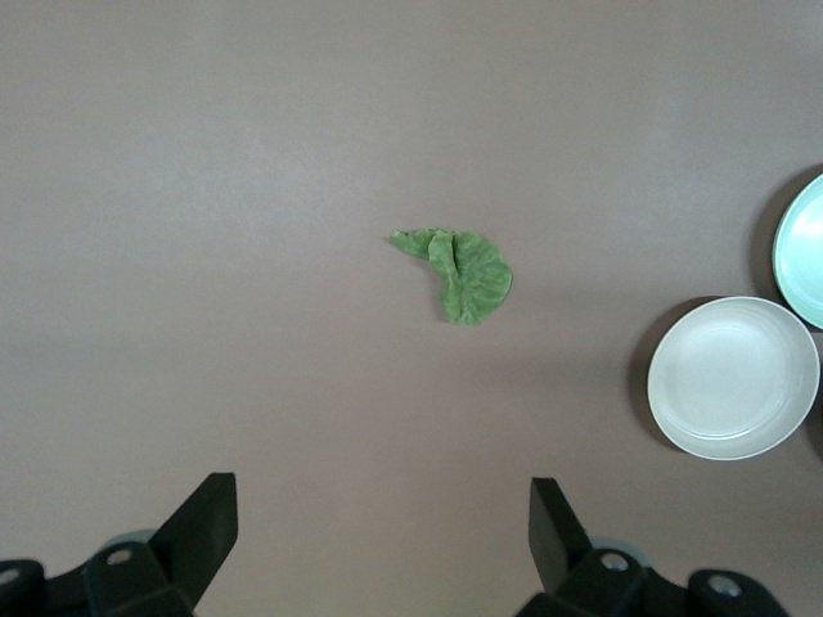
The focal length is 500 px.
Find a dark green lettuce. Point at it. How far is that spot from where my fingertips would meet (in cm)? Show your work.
Where the fingertips would meet: at (384, 502), depth ≈ 16.4 cm
Dark green lettuce: at (463, 273), depth ≈ 58.2 cm
Forward = object depth − fingertip depth = 58.2 − 16.4 = 41.8 cm
Right of the fingertips ≈ 6.6 cm
Down from the fingertips ≈ -11.0 cm
Straight-line distance = √(forward² + right² + down²) = √(41.8² + 6.6² + (-11.0)²) = 43.7 cm
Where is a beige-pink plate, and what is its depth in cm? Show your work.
Pixel: (733, 378)
Opposite edges: (733, 297), (733, 459)
Size in pixels = 459 − 297 = 162 px
Real size ≈ 19.8 cm
Depth = focal length × real size ÷ size in pixels = 500 × 19.8 ÷ 162 = 61.1 cm
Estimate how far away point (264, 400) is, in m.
0.617
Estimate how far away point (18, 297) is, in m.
0.602
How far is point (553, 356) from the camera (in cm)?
60.2
